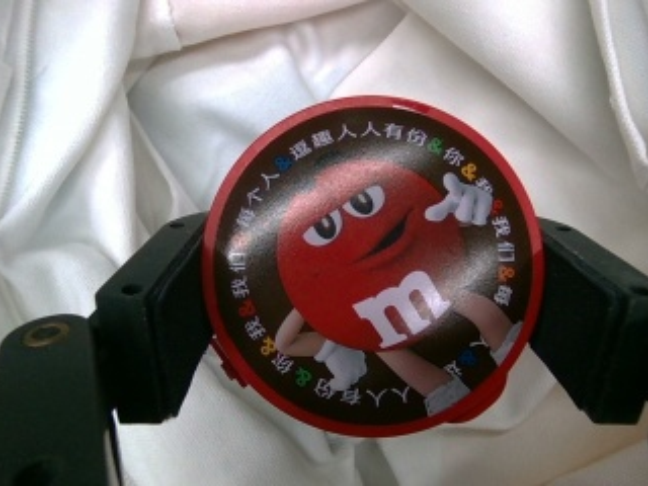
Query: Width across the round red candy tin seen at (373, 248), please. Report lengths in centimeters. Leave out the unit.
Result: 5.6
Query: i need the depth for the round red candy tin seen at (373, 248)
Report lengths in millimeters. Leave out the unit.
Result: 70
